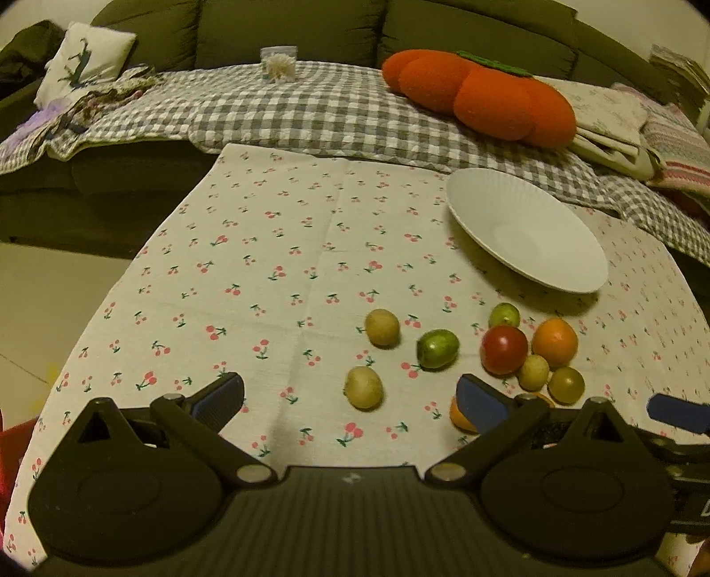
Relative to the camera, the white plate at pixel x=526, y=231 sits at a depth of 36.3 cm.
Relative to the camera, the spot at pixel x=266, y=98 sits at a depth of 43.7 cm.
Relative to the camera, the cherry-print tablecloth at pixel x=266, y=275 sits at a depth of 28.2 cm.
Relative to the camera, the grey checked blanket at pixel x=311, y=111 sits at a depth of 42.6 cm.
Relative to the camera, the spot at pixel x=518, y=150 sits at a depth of 44.6 cm.
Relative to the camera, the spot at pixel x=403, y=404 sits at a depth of 21.6 cm.
